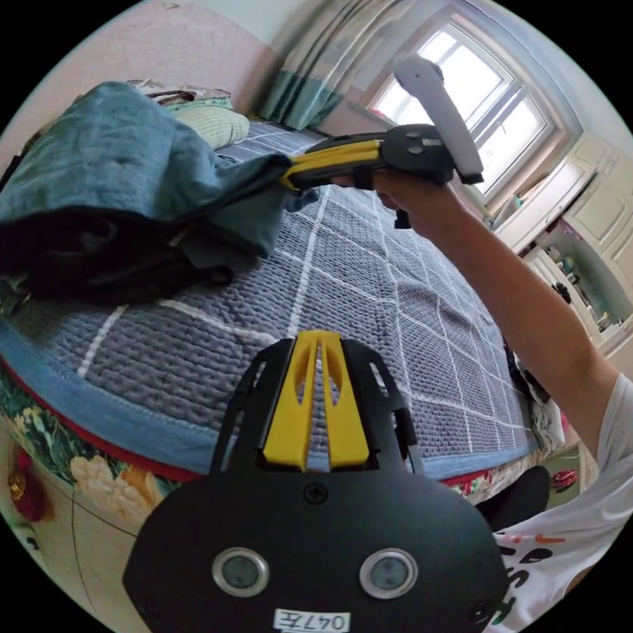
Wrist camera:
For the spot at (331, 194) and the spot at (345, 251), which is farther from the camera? spot at (331, 194)
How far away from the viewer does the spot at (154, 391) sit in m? 0.135
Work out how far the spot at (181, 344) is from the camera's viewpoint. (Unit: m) 0.170
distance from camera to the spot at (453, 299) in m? 0.629
